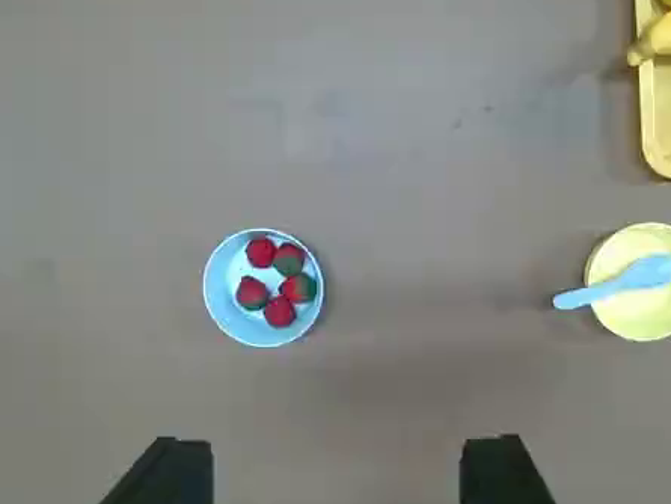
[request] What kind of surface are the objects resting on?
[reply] They are resting on a plain, flat grey-brown surface.
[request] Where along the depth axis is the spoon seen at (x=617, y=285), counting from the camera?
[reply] ~0.563m.
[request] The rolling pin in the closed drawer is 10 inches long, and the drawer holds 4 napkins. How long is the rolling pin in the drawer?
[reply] 10 inches
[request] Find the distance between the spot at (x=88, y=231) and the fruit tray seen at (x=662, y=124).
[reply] ~0.610m.
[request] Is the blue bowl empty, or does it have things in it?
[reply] It has things in it
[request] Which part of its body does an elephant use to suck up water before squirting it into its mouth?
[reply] An elephant uses its trunk.
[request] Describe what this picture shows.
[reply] A robot gripper's view looks down on a blue bowl of red and green strawberry-like pieces, with a yellow bowl, a light-blue utensil and part of a yellow tray at the right.
